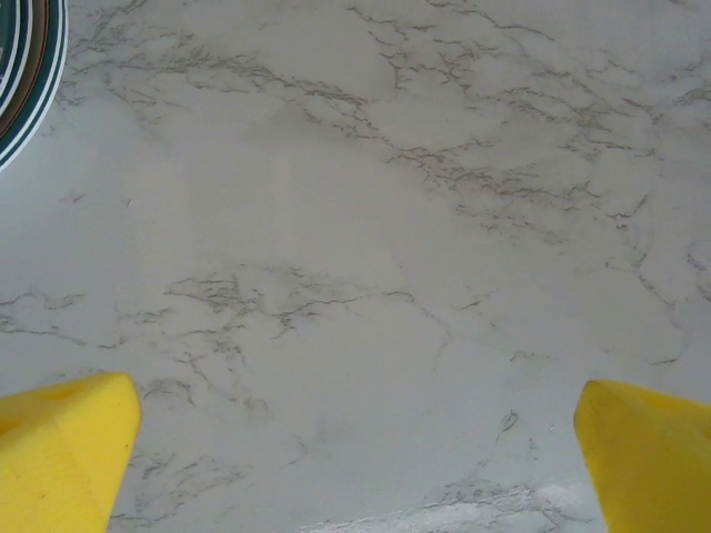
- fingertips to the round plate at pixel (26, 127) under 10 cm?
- nope
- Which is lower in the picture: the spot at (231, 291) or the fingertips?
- the fingertips
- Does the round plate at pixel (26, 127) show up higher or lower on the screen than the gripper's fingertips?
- higher
